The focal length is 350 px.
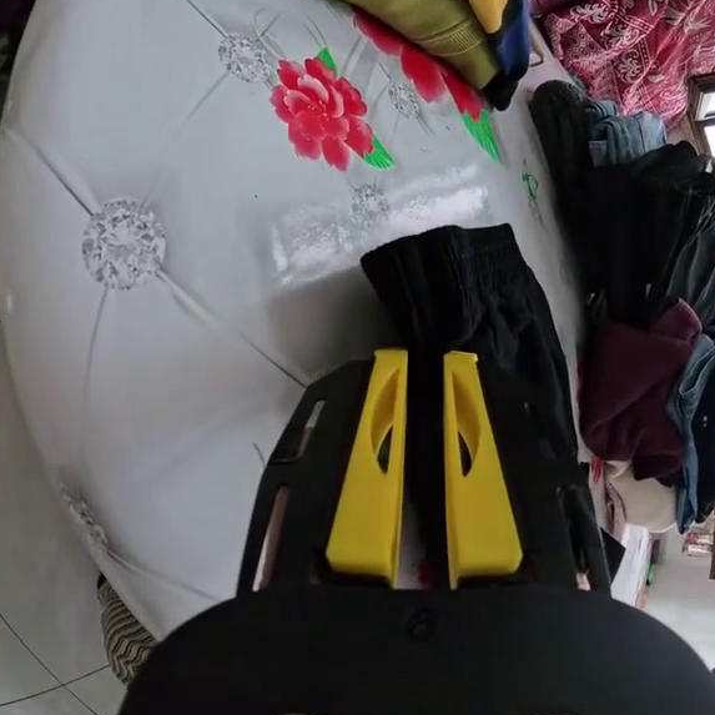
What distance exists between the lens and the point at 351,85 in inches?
9.44

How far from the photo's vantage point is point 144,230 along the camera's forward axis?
152 millimetres

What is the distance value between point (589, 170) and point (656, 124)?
0.921ft

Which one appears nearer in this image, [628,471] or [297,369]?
[297,369]

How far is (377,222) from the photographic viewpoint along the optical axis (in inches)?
10.12

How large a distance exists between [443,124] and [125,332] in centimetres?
35.1

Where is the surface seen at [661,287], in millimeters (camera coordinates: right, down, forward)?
(509, -121, 429)

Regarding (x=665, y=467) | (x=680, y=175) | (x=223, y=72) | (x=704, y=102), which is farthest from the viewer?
(x=704, y=102)

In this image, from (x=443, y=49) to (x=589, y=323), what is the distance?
56.4cm

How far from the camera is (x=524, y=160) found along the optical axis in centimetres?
44.4

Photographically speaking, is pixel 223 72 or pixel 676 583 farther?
pixel 676 583

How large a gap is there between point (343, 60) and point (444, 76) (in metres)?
0.16

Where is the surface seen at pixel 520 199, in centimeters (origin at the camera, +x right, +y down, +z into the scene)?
(22.3, -22.8, 42.3)

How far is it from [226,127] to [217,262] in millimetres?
84

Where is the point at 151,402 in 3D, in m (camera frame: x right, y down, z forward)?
(-0.101, 0.021, 0.156)

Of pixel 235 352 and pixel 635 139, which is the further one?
pixel 635 139

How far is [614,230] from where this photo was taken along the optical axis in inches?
17.20

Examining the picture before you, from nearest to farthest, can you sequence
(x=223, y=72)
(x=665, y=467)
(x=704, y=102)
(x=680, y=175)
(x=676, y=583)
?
1. (x=223, y=72)
2. (x=680, y=175)
3. (x=665, y=467)
4. (x=704, y=102)
5. (x=676, y=583)

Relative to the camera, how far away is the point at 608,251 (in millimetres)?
463

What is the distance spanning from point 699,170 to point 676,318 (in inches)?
11.25

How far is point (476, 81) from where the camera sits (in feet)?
1.08

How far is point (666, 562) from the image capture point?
1.80 meters

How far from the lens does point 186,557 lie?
16.0 cm
